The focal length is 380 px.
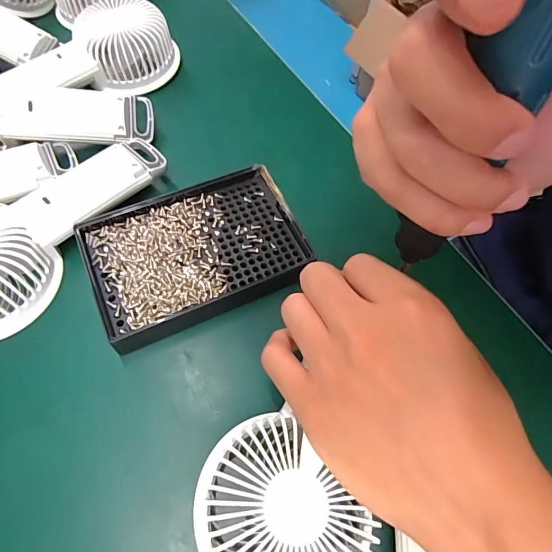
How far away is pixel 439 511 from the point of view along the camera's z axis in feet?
0.492

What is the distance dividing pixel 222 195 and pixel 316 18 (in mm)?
1686

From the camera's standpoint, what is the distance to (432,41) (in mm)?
111

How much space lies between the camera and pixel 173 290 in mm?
233

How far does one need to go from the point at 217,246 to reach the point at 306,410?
0.423ft

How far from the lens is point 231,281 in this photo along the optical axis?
0.815 feet

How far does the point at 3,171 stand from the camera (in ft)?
0.862

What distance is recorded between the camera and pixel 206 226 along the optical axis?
0.266 m

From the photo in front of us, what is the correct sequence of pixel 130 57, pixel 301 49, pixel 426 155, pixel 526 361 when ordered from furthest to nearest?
pixel 301 49, pixel 130 57, pixel 526 361, pixel 426 155

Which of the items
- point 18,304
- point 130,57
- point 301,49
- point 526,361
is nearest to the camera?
point 18,304

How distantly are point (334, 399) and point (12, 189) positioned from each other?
10.06 inches

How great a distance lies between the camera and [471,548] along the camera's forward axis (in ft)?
0.476

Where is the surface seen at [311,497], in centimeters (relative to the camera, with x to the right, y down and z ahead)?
(1.5, 9.8, 17.2)

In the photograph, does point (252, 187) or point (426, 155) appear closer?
point (426, 155)

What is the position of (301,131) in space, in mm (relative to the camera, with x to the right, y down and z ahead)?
(22, -130, 343)

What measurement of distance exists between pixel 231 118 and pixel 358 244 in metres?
0.169

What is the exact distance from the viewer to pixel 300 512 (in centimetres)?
16.8

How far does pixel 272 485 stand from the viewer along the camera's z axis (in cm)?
17.2

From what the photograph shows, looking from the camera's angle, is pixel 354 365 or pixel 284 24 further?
pixel 284 24

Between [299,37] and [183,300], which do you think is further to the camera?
[299,37]

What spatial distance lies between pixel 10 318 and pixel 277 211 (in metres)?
0.184

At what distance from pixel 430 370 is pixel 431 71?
0.345 ft

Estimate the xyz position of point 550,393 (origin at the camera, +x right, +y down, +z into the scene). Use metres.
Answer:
(0.178, 0.076, 0.259)
